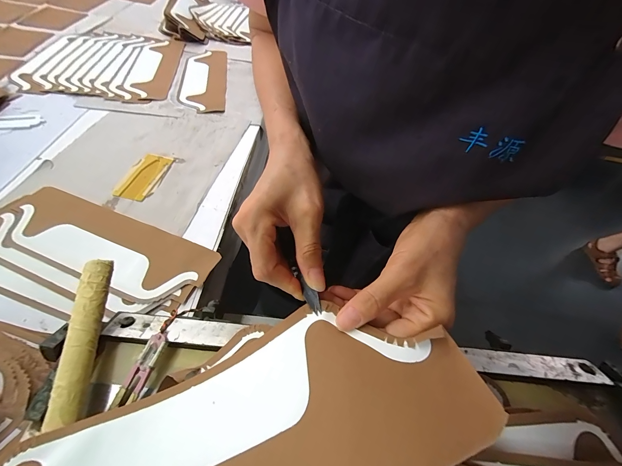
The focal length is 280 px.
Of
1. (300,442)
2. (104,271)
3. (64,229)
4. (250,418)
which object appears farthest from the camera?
(64,229)

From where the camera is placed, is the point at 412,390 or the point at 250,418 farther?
the point at 250,418

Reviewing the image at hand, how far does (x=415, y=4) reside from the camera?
0.16 meters

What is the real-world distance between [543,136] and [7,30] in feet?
5.22

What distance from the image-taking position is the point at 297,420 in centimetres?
19.9

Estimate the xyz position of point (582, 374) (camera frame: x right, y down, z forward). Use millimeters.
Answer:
(325, 170, 337)

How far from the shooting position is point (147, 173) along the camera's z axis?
63.5 centimetres

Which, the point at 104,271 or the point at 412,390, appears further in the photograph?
the point at 104,271

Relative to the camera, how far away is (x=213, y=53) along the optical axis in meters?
1.04

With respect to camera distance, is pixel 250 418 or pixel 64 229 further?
pixel 64 229

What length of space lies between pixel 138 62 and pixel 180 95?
287mm

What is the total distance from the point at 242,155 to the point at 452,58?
590 mm

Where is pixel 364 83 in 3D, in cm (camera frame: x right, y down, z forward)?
(3.7, -10.4, 19.6)

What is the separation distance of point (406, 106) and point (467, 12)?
5.6 centimetres

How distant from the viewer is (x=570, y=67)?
0.515ft

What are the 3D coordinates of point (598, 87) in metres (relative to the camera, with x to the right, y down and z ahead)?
(0.163, -0.082, 0.160)

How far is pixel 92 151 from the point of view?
0.67 metres

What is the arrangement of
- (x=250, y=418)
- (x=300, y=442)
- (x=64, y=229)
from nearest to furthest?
(x=300, y=442) < (x=250, y=418) < (x=64, y=229)

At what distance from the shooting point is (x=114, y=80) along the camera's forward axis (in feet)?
2.84

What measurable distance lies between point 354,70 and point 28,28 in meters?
1.52

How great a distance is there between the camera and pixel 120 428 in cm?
23.2

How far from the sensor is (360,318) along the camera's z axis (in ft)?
0.66

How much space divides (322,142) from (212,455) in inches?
9.94
